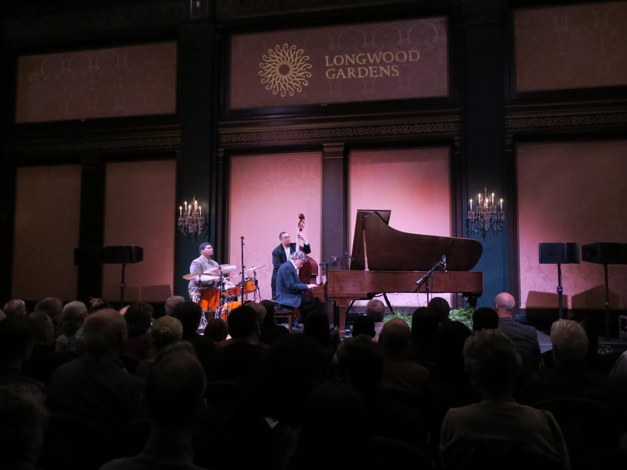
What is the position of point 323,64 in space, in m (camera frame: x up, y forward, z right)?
(2.98, 9.26, 0.17)

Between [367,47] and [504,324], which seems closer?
[504,324]

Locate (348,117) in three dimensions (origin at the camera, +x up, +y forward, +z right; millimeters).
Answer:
(2001, 9030, 603)

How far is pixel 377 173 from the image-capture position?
358 inches

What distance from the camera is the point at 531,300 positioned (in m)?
8.37

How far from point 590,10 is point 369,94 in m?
3.73

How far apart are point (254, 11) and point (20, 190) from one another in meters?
5.72

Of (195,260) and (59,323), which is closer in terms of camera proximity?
(59,323)

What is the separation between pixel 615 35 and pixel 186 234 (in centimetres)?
772

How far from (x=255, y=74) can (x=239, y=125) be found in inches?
38.4

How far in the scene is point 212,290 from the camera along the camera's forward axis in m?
7.97

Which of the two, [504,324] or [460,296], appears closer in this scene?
[504,324]

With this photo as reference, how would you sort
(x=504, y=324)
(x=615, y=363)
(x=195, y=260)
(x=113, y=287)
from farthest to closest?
(x=113, y=287) > (x=195, y=260) > (x=504, y=324) > (x=615, y=363)

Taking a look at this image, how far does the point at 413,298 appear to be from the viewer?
8.72m

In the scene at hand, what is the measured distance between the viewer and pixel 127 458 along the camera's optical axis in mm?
1290

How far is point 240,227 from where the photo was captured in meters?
9.49

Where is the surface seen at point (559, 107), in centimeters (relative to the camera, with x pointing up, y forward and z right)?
(202, 834, 389)

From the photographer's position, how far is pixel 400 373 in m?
2.58

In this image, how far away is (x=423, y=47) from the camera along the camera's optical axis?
29.1ft

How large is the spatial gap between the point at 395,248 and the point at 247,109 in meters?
4.17

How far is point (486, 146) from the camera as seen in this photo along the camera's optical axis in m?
8.44

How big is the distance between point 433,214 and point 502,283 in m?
1.57

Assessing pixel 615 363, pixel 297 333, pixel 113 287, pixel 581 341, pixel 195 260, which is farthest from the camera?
pixel 113 287
